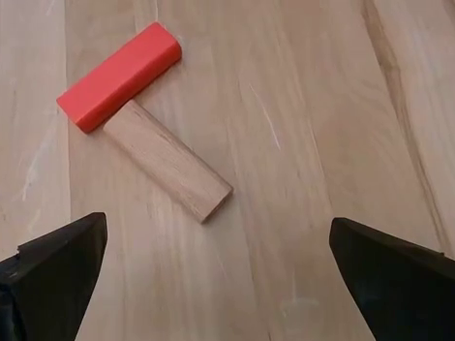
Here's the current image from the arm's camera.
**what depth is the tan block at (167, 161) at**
Approx. 172 millimetres

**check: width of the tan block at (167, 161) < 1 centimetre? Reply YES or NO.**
NO

